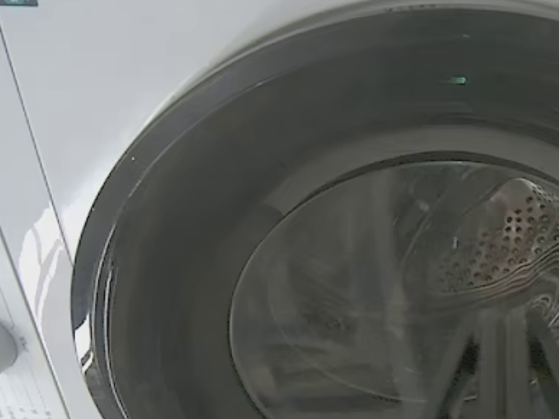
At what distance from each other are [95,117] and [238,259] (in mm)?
114

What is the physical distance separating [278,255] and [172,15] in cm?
15.9

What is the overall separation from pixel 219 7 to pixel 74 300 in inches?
7.65

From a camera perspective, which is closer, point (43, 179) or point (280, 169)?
point (280, 169)

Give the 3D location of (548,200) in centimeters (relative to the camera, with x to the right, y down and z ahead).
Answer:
(18.2, -0.8, 47.1)

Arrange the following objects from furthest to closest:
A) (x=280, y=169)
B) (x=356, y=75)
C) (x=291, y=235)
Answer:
1. (x=291, y=235)
2. (x=280, y=169)
3. (x=356, y=75)

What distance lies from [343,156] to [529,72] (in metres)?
0.12

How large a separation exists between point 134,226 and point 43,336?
0.16 metres

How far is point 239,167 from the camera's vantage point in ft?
1.38

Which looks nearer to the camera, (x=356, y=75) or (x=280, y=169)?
(x=356, y=75)

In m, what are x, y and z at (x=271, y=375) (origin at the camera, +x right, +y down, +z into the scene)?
(-0.007, 0.124, 0.548)

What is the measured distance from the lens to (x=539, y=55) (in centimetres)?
35.4

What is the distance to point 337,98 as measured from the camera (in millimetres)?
384

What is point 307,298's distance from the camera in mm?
524

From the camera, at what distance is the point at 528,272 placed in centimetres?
51.1

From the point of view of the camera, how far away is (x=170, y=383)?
508mm

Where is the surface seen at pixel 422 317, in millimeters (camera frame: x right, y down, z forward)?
(106, 82, 540)

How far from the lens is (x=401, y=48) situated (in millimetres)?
360

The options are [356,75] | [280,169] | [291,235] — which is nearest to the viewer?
[356,75]

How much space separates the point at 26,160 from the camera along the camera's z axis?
0.48m

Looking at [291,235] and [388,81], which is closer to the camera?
[388,81]

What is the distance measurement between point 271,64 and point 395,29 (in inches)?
2.51

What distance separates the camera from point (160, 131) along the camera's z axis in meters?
0.41
